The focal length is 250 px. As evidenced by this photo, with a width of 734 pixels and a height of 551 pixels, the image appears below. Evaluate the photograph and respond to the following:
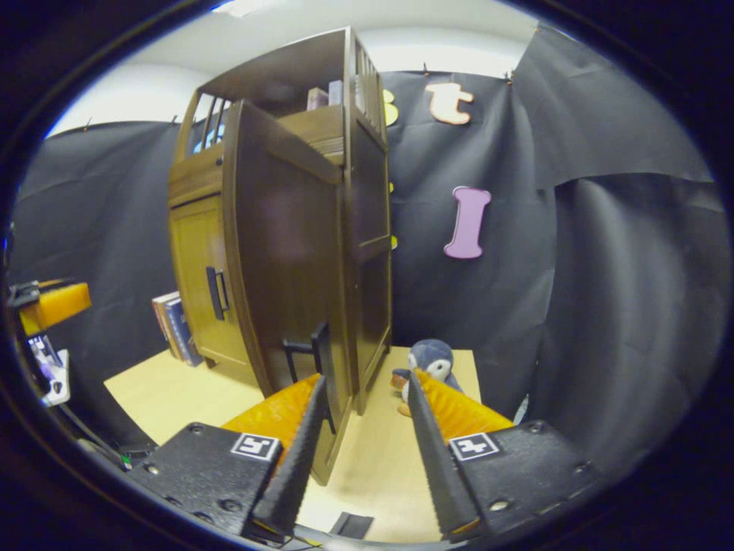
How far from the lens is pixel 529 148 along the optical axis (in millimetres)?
227

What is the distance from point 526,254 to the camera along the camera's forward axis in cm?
26.2

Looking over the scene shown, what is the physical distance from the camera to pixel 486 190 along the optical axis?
0.845 feet

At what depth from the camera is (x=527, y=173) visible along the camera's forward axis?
0.778 feet

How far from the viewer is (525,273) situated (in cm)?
26.8

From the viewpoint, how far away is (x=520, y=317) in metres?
0.280
